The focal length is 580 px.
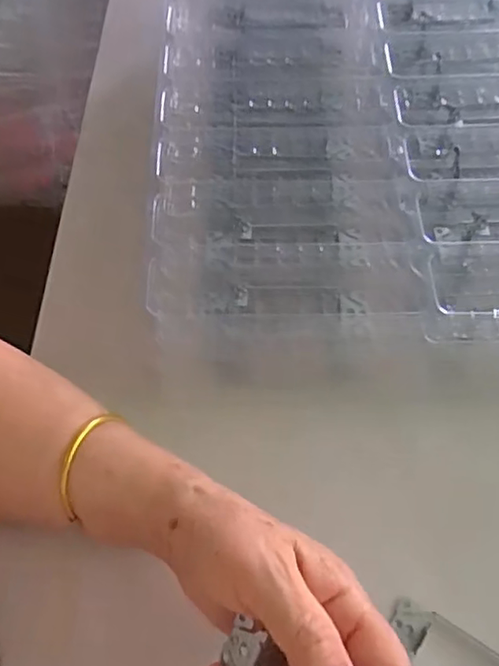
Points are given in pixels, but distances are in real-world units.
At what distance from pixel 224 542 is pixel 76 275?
42.1cm

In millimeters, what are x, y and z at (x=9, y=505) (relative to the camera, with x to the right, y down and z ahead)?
(-140, 102, 335)

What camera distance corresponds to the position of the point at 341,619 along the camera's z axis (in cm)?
24.8

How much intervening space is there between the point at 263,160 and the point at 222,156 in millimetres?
30

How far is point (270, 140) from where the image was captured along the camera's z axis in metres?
0.451

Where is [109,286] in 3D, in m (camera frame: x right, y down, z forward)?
(-0.143, -0.045, 0.610)

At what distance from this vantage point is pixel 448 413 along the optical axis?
0.400 metres

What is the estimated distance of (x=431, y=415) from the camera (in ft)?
1.317

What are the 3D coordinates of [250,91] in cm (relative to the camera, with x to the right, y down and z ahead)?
(0.2, -18.9, 48.2)

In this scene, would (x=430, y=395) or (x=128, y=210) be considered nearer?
(x=430, y=395)

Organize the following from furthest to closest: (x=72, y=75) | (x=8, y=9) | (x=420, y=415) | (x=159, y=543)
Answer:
1. (x=8, y=9)
2. (x=72, y=75)
3. (x=420, y=415)
4. (x=159, y=543)

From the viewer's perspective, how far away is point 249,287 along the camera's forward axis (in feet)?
1.236

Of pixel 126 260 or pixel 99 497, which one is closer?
pixel 99 497

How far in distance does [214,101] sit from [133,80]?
0.136 metres

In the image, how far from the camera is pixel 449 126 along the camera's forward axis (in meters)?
0.427

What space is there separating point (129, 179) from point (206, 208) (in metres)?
0.179

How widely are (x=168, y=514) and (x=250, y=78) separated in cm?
36.1

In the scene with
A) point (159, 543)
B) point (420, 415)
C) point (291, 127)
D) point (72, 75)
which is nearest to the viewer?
point (159, 543)

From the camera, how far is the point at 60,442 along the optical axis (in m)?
0.331

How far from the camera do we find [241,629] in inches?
10.57

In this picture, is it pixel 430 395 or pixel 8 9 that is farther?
pixel 8 9

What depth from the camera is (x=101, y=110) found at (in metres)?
0.574

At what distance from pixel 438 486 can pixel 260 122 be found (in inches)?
12.01
